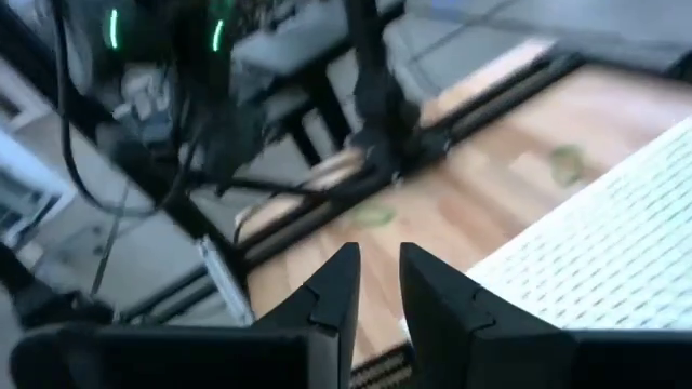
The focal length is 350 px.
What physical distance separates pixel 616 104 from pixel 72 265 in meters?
3.38

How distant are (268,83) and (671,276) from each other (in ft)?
3.24

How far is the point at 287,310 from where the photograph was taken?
0.213ft

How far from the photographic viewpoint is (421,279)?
0.08 metres

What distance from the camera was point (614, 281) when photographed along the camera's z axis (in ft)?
0.81

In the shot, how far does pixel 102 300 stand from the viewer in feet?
1.92

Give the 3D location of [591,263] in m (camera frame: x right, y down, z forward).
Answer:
(0.185, 0.050, 0.262)

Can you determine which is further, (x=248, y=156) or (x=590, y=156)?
(x=590, y=156)

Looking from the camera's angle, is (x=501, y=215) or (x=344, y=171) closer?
(x=501, y=215)

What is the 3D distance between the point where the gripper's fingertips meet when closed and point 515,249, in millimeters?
229

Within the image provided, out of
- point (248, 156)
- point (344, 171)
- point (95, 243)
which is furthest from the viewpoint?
point (95, 243)

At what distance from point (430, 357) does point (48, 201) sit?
3421 millimetres

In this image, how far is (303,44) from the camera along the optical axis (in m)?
1.04

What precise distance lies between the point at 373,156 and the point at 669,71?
478mm

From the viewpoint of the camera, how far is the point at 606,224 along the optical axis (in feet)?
0.92

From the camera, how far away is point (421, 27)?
3541 millimetres

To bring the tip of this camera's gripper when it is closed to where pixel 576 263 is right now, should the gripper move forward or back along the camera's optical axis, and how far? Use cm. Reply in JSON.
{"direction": "forward", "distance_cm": 15.7}

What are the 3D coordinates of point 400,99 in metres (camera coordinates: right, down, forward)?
(0.087, -0.155, 0.566)

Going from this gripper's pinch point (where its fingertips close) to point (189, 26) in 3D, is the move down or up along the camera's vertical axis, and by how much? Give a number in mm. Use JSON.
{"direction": "up", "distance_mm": 163}

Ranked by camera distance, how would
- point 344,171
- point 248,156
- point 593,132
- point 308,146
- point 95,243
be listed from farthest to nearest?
point 95,243
point 308,146
point 344,171
point 593,132
point 248,156

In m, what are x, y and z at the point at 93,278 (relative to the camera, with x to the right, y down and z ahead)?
(-1.765, 0.573, 2.437)

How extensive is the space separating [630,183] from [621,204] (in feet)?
0.09

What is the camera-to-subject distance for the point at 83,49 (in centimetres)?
26.0

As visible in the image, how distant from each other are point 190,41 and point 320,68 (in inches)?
26.72

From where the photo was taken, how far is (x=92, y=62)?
0.26m

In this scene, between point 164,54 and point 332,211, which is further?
point 332,211

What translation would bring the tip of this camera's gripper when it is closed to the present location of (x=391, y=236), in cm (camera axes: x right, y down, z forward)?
(6.1, 4.3, 43.9)
